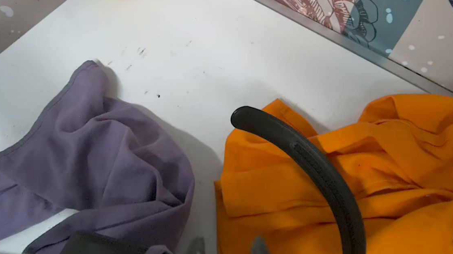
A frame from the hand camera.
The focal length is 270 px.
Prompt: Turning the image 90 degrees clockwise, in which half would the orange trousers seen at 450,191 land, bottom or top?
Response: bottom

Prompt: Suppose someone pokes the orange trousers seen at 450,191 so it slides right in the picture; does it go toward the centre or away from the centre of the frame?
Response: away from the centre

